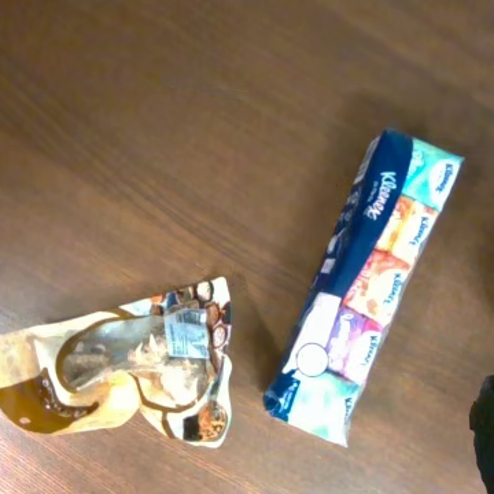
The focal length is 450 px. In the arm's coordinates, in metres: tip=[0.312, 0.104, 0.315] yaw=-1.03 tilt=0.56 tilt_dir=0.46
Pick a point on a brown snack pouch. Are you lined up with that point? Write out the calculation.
Brown snack pouch: pixel (103, 365)
Spot straight below the gripper: (232, 320)
Gap right in the picture ≈ -0.108 m
Gap up in the picture ≈ -0.038 m
Picture right, in the arm's axes = (cos(yaw), sin(yaw)) = (cos(-1.03), sin(-1.03)) = (0.515, -0.857)
Picture up, in the arm's axes = (-sin(yaw), cos(yaw)) = (0.857, 0.515)
Move = gap right × picture right + gap up × picture up = -0.108 × (0.515, -0.857) + (-0.038) × (0.857, 0.515) = (-0.088, 0.073) m
New position = tip + move = (0.312, 0.104) + (-0.088, 0.073) = (0.224, 0.177) m
Distance to move = √((-0.088)² + 0.073²) = 0.114 m
Lined up (within 0.02 m)? 0.114 ≥ 0.02, so no
